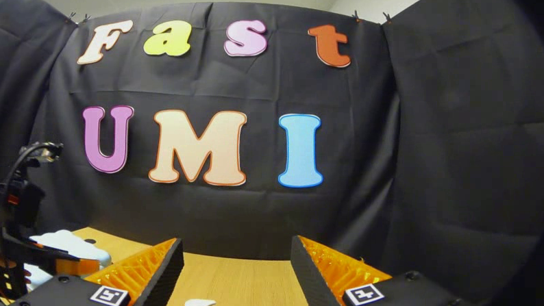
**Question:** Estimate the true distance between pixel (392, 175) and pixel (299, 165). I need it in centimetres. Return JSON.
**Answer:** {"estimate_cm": 43.4}

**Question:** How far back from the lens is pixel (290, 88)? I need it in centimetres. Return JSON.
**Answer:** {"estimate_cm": 88.9}

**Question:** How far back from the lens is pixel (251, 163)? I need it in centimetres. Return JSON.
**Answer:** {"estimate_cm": 82.3}

